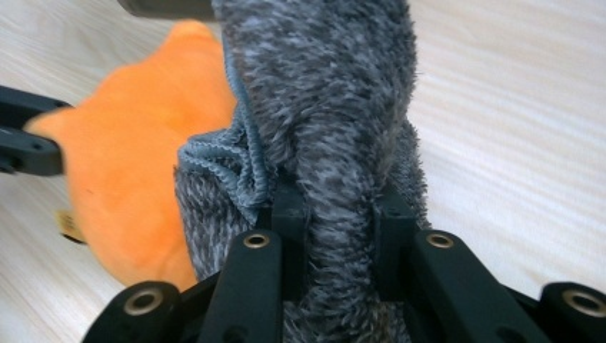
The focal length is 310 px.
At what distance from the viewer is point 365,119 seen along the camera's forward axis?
0.260 ft

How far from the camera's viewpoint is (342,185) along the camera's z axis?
0.08m

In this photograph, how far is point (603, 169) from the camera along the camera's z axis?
19.5 cm

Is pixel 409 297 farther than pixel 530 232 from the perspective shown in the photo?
No

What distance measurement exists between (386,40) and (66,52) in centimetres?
33.8

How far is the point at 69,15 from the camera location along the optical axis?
0.32 m

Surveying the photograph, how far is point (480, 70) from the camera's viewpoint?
9.38 inches

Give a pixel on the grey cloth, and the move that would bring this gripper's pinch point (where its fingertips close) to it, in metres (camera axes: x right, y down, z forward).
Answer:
[329,113], offset (-0.002, -0.021, -0.033)

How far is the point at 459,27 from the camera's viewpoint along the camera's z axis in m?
0.26

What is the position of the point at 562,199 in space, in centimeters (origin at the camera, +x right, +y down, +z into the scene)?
(15.9, 1.7, 18.9)

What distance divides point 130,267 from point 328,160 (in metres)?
0.07

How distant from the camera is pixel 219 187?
9.5 centimetres

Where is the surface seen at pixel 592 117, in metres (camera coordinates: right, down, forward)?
(0.199, -0.037, 0.212)

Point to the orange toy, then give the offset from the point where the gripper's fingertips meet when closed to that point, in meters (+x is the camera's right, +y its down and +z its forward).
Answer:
(135, 156), offset (-0.073, -0.012, 0.006)

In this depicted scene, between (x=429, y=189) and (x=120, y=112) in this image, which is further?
(x=429, y=189)

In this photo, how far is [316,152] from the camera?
79 mm

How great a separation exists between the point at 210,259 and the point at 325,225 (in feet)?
0.13

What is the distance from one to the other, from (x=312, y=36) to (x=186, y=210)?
0.208ft

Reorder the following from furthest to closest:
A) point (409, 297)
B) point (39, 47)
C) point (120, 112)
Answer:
point (39, 47)
point (120, 112)
point (409, 297)
